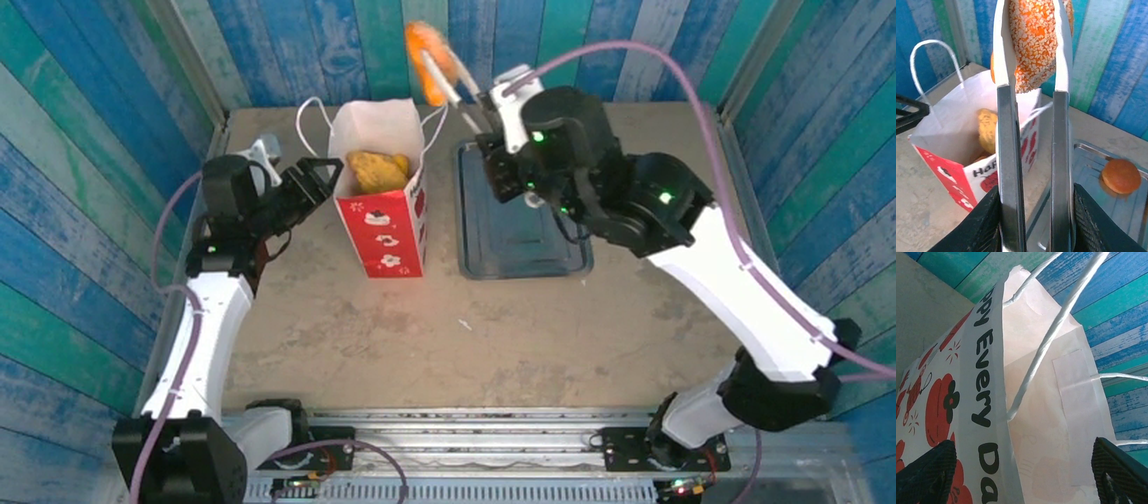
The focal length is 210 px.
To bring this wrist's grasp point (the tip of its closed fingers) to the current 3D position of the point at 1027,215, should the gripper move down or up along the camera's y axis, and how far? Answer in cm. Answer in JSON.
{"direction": "down", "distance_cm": 18.2}

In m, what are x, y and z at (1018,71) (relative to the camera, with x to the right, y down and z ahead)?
(-0.002, -0.036, 0.134)

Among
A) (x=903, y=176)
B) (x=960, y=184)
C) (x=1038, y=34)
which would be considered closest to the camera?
(x=1038, y=34)

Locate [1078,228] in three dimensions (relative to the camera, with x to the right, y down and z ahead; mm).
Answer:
(22, 41, 80)

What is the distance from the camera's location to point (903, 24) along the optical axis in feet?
2.067

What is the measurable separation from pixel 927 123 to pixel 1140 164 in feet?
1.837

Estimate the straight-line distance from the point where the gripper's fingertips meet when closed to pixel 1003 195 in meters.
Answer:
0.021

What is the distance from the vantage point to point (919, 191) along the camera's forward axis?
53.0 centimetres

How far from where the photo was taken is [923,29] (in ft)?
2.261

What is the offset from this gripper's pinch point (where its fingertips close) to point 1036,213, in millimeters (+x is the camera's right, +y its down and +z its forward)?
(28, 178, 396)

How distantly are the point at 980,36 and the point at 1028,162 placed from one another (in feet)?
1.741

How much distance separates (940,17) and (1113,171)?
2.430 feet

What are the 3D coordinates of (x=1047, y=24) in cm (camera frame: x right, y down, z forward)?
(1.5, -6.1, 12.2)

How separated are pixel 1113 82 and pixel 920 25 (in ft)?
2.071

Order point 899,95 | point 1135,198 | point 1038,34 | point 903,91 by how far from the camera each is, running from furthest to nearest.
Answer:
point 903,91
point 1135,198
point 899,95
point 1038,34

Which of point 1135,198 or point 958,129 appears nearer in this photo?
point 958,129

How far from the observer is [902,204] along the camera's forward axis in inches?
20.12

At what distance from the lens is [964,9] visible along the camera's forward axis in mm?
726

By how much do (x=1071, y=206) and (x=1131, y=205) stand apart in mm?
522

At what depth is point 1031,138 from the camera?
42.7 centimetres

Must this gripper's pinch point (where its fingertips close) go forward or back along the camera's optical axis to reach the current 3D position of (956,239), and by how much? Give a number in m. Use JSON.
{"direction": "back", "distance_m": 0.040}

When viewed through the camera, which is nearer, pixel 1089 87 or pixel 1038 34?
pixel 1038 34

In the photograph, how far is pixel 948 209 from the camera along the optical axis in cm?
50.3

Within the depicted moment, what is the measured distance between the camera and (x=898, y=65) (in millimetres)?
673

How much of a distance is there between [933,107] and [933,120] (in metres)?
0.022

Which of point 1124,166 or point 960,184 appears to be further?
point 1124,166

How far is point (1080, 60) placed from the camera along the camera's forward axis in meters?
0.602
